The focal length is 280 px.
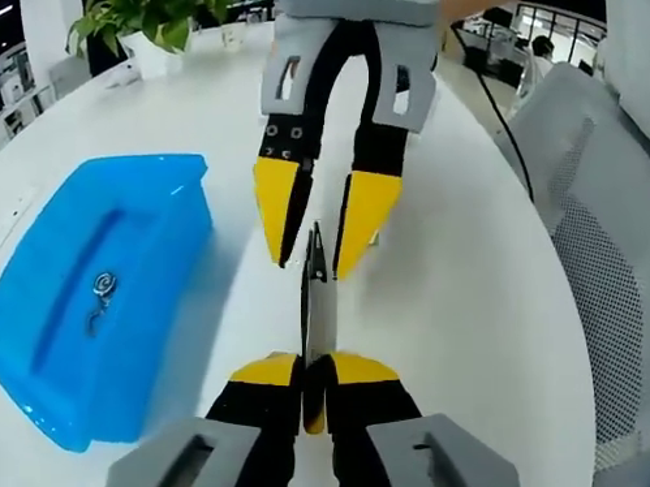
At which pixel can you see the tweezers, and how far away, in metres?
(314,296), 0.143 metres

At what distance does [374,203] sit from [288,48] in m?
0.088

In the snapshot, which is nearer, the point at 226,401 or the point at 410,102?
the point at 226,401

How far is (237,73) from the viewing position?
0.425 m

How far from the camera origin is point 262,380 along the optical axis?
0.083m

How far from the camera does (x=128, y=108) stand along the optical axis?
0.344 metres

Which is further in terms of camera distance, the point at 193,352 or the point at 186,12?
the point at 186,12

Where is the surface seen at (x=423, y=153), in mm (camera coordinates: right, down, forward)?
(101, -91, 256)

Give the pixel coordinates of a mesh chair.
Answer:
(618, 254)

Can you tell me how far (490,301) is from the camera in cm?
15.1

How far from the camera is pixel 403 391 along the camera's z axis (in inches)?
2.95

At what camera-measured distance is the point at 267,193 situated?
0.380 ft

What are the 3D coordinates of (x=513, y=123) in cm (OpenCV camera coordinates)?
(25.2, -15.4, 27.5)

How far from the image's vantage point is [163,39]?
1.147 ft

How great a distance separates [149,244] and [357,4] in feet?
0.479

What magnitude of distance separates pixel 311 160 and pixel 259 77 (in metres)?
0.383

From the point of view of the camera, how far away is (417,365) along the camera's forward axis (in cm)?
12.7

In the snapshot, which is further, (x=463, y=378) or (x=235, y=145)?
(x=235, y=145)

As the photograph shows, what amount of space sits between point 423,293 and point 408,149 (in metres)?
0.163
